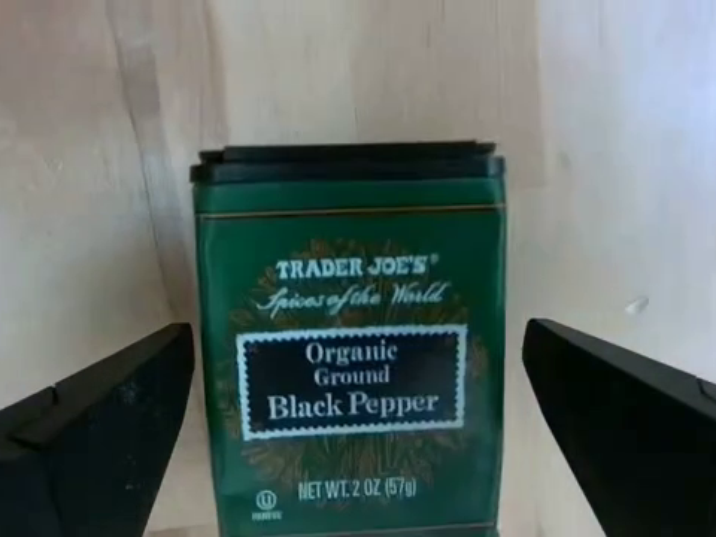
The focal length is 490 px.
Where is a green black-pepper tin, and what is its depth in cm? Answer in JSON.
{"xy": [349, 343], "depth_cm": 9.1}
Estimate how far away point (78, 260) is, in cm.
11.6
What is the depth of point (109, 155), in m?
0.113
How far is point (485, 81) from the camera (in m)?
0.113
